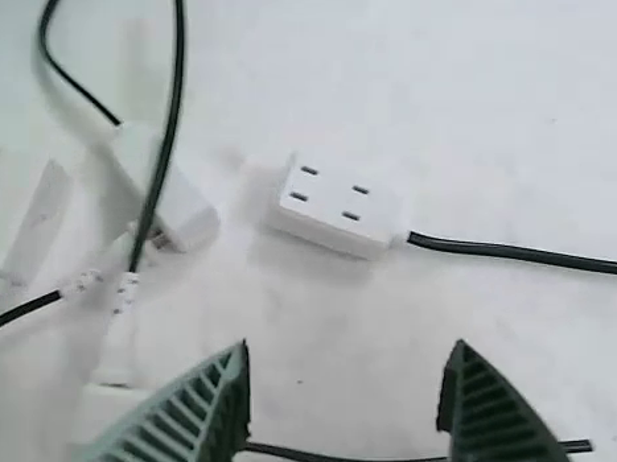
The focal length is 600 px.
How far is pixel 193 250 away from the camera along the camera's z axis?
0.249 meters

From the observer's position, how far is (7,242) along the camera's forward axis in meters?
0.216

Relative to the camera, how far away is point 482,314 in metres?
0.247

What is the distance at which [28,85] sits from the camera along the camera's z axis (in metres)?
0.273

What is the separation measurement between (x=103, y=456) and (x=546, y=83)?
26.9 cm

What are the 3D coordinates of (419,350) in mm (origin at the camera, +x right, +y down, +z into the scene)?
(44, 48, 240)

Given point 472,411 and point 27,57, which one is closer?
point 472,411

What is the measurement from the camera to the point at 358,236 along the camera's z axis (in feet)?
0.785

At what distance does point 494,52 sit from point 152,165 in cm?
17.5

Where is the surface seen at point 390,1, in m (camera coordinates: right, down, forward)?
(0.041, -0.114, 0.304)

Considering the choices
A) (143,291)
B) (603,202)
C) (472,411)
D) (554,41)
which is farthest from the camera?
(554,41)

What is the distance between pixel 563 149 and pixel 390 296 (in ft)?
0.356

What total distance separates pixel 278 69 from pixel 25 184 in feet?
0.414

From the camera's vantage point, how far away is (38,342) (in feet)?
0.755

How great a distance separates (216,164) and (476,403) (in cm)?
18.3

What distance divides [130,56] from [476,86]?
0.164m

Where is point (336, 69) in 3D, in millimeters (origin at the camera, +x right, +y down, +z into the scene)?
(13, -77, 287)

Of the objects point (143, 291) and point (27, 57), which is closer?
point (143, 291)

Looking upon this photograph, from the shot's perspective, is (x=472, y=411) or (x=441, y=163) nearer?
(x=472, y=411)

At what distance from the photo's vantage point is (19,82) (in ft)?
0.898

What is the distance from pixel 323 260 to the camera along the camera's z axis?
0.824 ft

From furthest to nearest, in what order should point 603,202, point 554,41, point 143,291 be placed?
point 554,41, point 603,202, point 143,291

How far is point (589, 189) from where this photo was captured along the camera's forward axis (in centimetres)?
27.2
